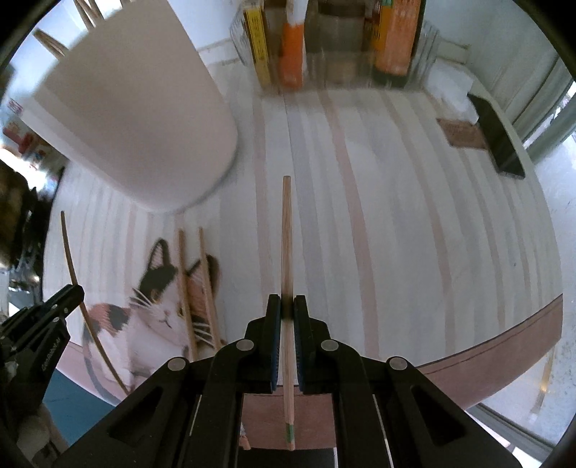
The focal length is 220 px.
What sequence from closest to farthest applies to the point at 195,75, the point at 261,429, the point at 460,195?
the point at 195,75 < the point at 261,429 < the point at 460,195

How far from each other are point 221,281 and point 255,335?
0.152m

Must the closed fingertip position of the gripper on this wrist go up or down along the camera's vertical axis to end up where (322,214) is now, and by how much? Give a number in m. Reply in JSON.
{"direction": "up", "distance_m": 0.070}

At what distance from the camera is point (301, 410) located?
0.183m

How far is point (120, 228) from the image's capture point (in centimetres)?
27.9

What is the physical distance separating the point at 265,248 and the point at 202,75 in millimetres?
197

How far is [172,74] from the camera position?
4.92 inches

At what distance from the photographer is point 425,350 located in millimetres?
178

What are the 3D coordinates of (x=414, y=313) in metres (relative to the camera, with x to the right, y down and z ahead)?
(0.129, 0.069, 0.190)

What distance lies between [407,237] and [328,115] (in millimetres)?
190

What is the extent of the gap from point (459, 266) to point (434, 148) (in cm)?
15.7

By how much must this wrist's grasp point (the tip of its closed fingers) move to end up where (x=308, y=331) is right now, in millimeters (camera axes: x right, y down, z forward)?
(8, 1, -39)

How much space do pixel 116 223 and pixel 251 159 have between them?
0.247 m

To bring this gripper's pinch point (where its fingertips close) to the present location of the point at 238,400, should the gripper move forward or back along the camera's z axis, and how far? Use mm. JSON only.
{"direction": "back", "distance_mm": 73}

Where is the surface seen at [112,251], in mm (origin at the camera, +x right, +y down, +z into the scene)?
(-277, 9, 272)

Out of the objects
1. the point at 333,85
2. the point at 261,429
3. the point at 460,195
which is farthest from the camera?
the point at 333,85

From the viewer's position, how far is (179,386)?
0.184 ft

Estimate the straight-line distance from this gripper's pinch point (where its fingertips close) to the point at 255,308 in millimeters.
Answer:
100

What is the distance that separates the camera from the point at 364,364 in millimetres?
70

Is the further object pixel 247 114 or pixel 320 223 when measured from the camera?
pixel 247 114

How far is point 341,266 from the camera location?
0.214m

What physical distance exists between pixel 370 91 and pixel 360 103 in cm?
3.7

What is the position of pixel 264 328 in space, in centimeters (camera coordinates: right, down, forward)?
(-1.0, 3.7, 9.4)

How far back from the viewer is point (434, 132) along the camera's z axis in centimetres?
23.0

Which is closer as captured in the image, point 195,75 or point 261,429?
point 195,75

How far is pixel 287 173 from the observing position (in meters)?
0.248

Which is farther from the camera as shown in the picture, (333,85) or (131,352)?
(333,85)
